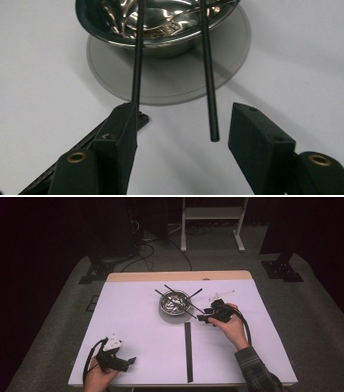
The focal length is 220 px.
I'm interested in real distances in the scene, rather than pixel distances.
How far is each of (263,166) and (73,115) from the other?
0.16 m

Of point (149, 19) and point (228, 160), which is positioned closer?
point (228, 160)

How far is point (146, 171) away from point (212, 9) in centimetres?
13.3

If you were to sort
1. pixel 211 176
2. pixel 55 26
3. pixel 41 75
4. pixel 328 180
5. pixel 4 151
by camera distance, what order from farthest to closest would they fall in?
pixel 55 26, pixel 41 75, pixel 4 151, pixel 211 176, pixel 328 180

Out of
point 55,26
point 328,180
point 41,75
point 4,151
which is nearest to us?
point 328,180

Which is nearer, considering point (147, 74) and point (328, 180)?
point (328, 180)

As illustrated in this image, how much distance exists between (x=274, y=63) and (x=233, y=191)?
4.45 inches

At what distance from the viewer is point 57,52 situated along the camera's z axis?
22.5 centimetres

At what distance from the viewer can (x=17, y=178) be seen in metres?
0.16

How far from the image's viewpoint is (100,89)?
0.20 metres

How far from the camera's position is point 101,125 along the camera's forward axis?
173 millimetres

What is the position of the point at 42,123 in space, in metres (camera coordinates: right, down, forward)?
(-0.112, 0.023, 0.183)

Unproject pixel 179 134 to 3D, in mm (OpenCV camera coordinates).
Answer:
(5, 28, 166)

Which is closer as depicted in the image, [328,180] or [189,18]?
[328,180]

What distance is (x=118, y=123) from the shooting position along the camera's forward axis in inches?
3.11

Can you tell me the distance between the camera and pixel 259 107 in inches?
6.72

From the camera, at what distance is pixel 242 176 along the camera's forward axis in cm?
14.7

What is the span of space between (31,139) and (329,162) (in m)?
0.20

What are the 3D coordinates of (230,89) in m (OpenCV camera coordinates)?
(0.048, -0.007, 0.181)

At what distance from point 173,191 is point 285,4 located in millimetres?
209

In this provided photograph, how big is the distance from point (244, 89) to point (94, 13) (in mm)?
141

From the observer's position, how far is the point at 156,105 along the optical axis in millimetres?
179

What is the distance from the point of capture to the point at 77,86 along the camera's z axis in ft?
0.65
